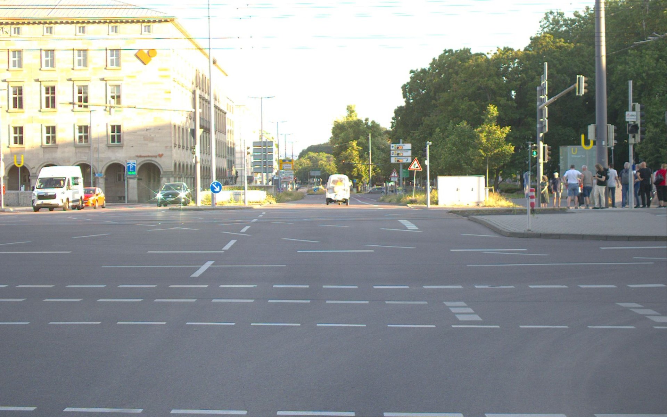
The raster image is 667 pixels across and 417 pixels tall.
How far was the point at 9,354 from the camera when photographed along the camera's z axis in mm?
10438

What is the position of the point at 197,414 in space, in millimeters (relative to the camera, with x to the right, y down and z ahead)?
(-890, 1384, 7893)

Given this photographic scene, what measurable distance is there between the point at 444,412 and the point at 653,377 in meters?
2.34

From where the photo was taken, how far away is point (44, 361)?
9.92m

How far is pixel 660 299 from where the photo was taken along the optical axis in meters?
15.2

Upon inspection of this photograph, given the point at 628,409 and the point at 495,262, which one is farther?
the point at 495,262

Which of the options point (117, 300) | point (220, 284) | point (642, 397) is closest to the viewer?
point (642, 397)

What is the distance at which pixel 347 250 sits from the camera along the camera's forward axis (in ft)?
75.9

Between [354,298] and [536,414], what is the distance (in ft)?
23.5

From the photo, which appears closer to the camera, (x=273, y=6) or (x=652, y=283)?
(x=652, y=283)

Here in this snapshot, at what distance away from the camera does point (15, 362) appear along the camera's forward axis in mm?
9938

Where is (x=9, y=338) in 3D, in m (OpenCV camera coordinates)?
(-3.07, 1.27, 11.35)

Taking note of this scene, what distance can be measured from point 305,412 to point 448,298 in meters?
7.45

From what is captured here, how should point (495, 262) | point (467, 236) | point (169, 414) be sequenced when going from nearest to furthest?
point (169, 414) < point (495, 262) < point (467, 236)

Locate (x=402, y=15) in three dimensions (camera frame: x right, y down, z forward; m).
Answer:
(2.32, -6.08, 38.70)

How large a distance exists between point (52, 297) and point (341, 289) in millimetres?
3846

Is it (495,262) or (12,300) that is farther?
(495,262)

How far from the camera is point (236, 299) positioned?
15.0 meters

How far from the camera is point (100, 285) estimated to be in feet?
54.4

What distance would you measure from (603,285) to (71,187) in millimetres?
57137

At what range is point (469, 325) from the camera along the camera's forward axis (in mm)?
12574

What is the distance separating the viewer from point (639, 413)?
8.08m

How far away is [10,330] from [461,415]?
5.69 m
